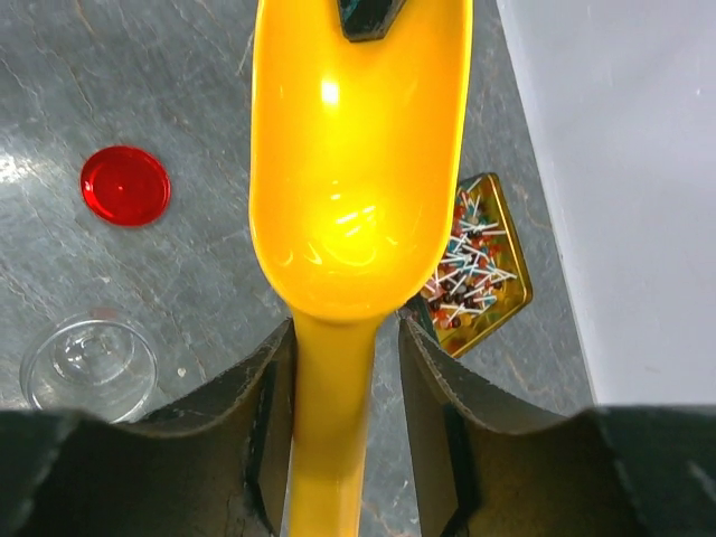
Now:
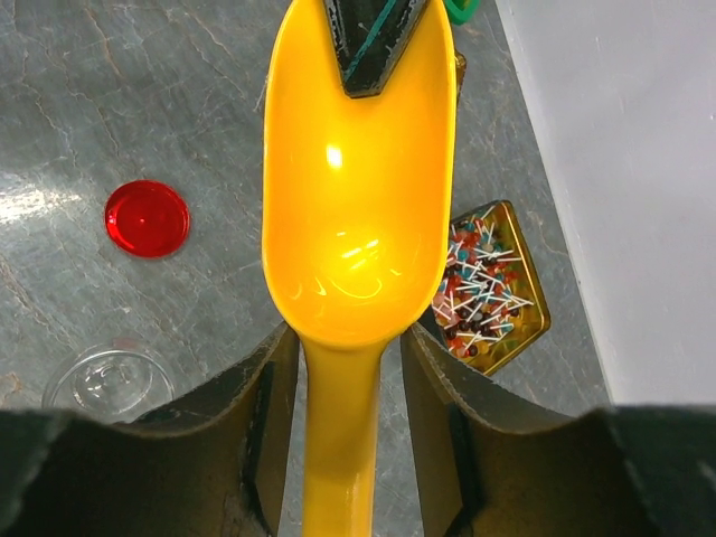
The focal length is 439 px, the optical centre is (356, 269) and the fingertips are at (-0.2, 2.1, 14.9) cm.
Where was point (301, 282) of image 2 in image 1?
[292, 247]
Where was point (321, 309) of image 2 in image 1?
[313, 277]
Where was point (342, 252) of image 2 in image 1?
[337, 217]
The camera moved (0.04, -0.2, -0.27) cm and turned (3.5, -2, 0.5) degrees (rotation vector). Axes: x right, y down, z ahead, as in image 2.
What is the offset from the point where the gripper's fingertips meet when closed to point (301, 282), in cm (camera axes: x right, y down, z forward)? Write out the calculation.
Match in image 1: (292, 247)
Lens distortion: small
Without the rotation = (292, 247) rotated by (-3.5, 2, -0.5) degrees = (308, 274)
Parallax in y = 274 - 282 = -8 px, too small to triangulate
Depth by eye ≈ 13.5 cm
Right of the camera = (x - centre x) * depth / focal length = (301 - 356) * 13.5 / 439 = -1.7 cm
Down from the camera = (y - centre y) * depth / focal length = (282 - 269) * 13.5 / 439 = 0.4 cm
From the fingertips = (right, down, depth) - fingertips = (-1.7, 0.4, 13.5) - (-0.2, 2.1, 14.9) = (-1.5, -1.7, -1.4) cm
Between the fingers? no
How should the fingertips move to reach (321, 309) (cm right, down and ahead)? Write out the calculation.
Match in image 1: (313, 277)
Lens distortion: small
Without the rotation = (313, 277) rotated by (-3.5, 2, -0.5) degrees = (329, 304)
Parallax in x = 329 - 321 = 8 px, too small to triangulate
Depth by eye ≈ 13.2 cm
Right of the camera = (x - centre x) * depth / focal length = (321 - 356) * 13.2 / 439 = -1.1 cm
Down from the camera = (y - centre y) * depth / focal length = (309 - 269) * 13.2 / 439 = 1.2 cm
From the fingertips = (right, down, depth) - fingertips = (-1.1, 1.2, 13.2) - (-0.2, 2.1, 14.9) = (-0.9, -0.9, -1.7) cm
Between the fingers? no
